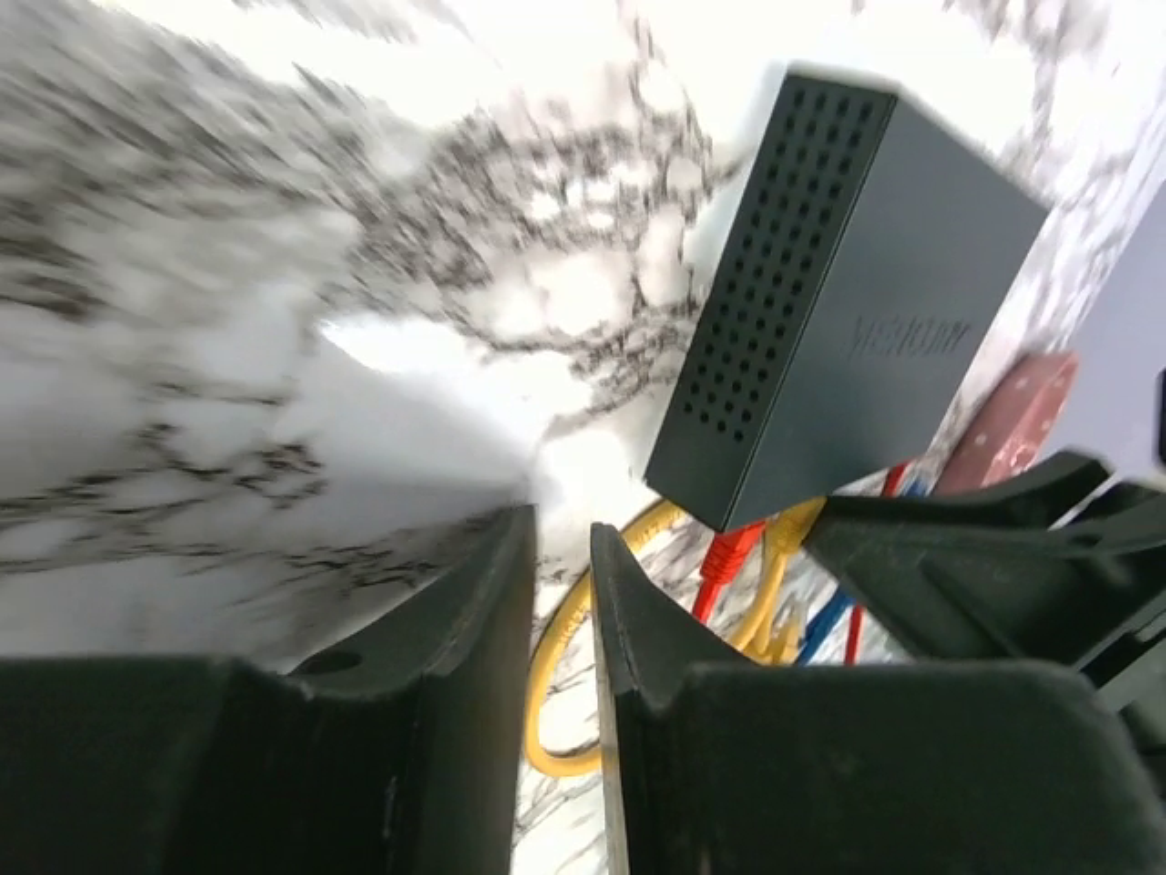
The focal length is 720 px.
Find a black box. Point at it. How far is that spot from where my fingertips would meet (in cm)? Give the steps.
Where the fingertips would meet: at (557, 536), depth ≈ 14.9 cm
Black box: at (877, 250), depth ≈ 15.8 cm
Forward = object depth - fingertip depth = 15.8 - 14.9 = 0.9 cm
Right of the fingertips ≈ 7.1 cm
Down from the fingertips ≈ -6.2 cm
Total distance = sqrt(forward^2 + right^2 + down^2) = sqrt(0.9^2 + 7.1^2 + (-6.2)^2) = 9.5 cm
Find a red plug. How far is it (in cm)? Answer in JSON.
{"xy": [726, 556], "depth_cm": 20.5}
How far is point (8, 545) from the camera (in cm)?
8.3
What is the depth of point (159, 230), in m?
0.08
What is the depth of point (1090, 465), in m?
0.26
